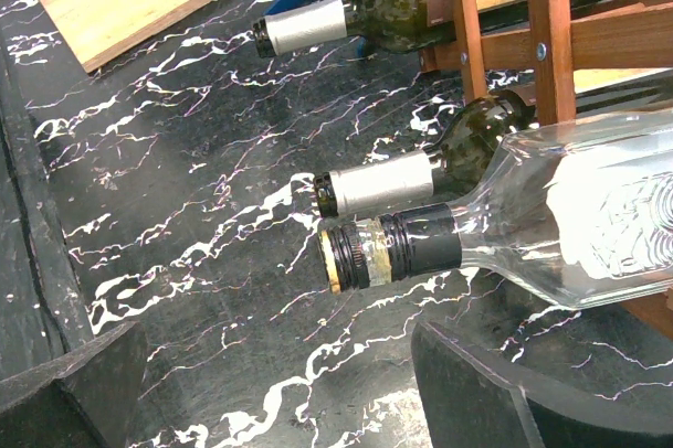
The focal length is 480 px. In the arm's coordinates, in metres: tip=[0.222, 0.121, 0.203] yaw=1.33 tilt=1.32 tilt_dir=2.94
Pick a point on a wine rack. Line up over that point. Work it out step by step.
Wine rack: pixel (650, 33)
Going straight down, the gripper lands at: (324, 418)
Offset right in the picture ≈ 0.134 m
Offset up in the picture ≈ 0.098 m
Picture right, in the arm's axes = (cos(yaw), sin(yaw)) = (cos(1.33), sin(1.33)) = (0.238, 0.971)
Picture up, in the arm's axes = (-sin(yaw), cos(yaw)) = (-0.971, 0.238)
Move = offset right × picture right + offset up × picture up = 0.134 × (0.238, 0.971) + 0.098 × (-0.971, 0.238) = (-0.063, 0.153) m
New position = tip + move = (0.222, 0.121) + (-0.063, 0.153) = (0.159, 0.274) m
Distance to move = √((-0.063)² + 0.153²) = 0.165 m
Already lined up (within 0.02 m)? 0.165 ≥ 0.02, so no
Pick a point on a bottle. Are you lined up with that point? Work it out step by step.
Bottle: pixel (578, 220)
Going straight down, the gripper lands at: (324, 418)
Offset right in the picture ≈ 0.106 m
Offset up in the picture ≈ 0.042 m
Picture right, in the arm's axes = (cos(yaw), sin(yaw)) = (cos(1.33), sin(1.33)) = (0.238, 0.971)
Picture up, in the arm's axes = (-sin(yaw), cos(yaw)) = (-0.971, 0.238)
Move = offset right × picture right + offset up × picture up = 0.106 × (0.238, 0.971) + 0.042 × (-0.971, 0.238) = (-0.016, 0.113) m
New position = tip + move = (0.222, 0.121) + (-0.016, 0.113) = (0.206, 0.234) m
Distance to move = √((-0.016)² + 0.113²) = 0.114 m
Lined up (within 0.02 m)? 0.114 ≥ 0.02, so no
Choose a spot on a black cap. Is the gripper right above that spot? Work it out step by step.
Black cap: pixel (262, 41)
Going straight down, the gripper lands at: (324, 418)
Offset right in the picture ≈ -0.028 m
Offset up in the picture ≈ 0.261 m
Picture right, in the arm's axes = (cos(yaw), sin(yaw)) = (cos(1.33), sin(1.33)) = (0.238, 0.971)
Picture up, in the arm's axes = (-sin(yaw), cos(yaw)) = (-0.971, 0.238)
Move = offset right × picture right + offset up × picture up = -0.028 × (0.238, 0.971) + 0.261 × (-0.971, 0.238) = (-0.260, 0.035) m
New position = tip + move = (0.222, 0.121) + (-0.260, 0.035) = (-0.038, 0.156) m
Distance to move = √((-0.260)² + 0.035²) = 0.262 m
Lined up (within 0.02 m)? 0.262 ≥ 0.02, so no
